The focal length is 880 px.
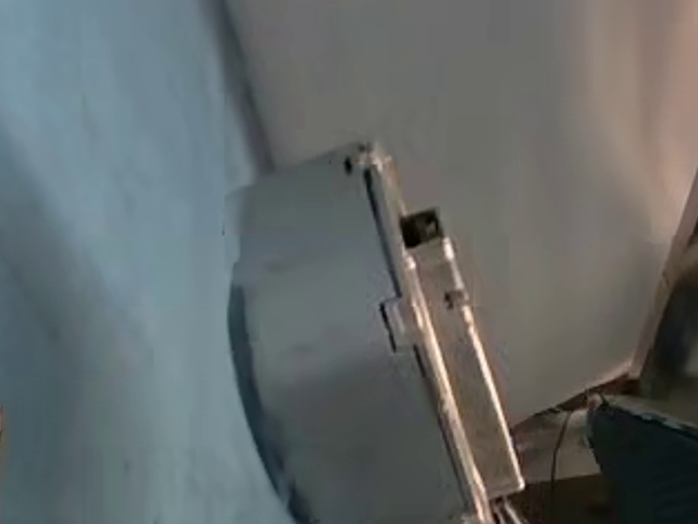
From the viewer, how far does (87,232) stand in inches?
11.73

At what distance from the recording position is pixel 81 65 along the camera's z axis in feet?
1.105

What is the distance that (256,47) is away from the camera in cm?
67.9

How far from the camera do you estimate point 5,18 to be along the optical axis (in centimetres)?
27.1

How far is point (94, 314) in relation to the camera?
0.283m

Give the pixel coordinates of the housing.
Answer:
[361,387]

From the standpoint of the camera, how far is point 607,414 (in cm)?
11.0

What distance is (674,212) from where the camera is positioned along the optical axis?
3.187ft
